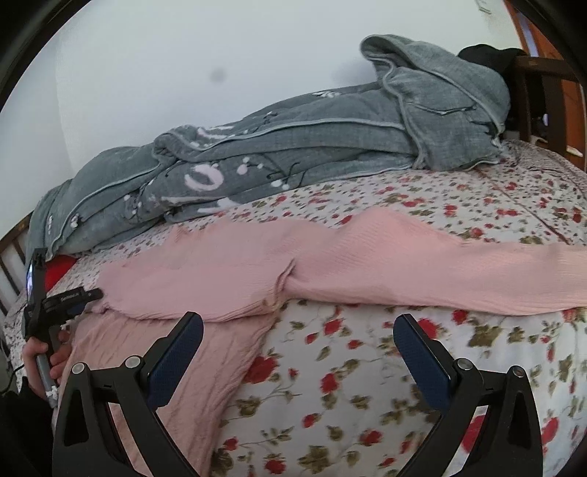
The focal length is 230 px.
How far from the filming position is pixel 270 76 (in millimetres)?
601

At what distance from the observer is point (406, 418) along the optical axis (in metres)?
0.08

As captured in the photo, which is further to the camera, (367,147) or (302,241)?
(367,147)

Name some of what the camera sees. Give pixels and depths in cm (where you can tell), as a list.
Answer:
- single grey quilt (294,147): 41.5 cm
- white wall (183,55)

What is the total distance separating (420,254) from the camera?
175 millimetres

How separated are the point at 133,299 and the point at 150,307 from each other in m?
0.06

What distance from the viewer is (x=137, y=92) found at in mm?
583

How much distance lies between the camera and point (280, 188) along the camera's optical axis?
0.45 metres

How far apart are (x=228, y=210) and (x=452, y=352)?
461mm

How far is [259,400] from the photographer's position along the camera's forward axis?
0.373 feet

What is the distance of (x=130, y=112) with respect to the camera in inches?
24.65

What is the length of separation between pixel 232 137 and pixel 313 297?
1.416ft

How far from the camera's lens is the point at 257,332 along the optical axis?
0.517 ft

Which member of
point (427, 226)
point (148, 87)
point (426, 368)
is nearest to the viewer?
point (426, 368)

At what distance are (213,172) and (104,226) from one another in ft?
1.34

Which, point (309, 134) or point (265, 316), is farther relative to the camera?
point (309, 134)

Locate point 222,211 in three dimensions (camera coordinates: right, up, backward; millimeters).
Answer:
(-164, 83, -468)

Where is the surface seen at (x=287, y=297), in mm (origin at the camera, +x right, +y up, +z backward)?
(-9, -40, -189)
